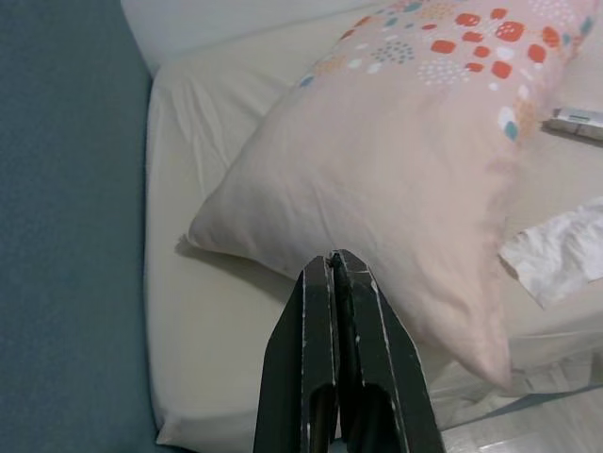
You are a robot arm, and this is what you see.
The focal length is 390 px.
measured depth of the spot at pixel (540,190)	51 cm
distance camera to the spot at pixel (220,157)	69 cm
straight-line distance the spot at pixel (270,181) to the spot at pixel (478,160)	24 cm
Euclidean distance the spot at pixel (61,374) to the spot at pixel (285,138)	34 cm
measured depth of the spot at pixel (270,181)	46 cm
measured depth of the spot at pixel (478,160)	42 cm
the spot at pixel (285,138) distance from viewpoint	49 cm
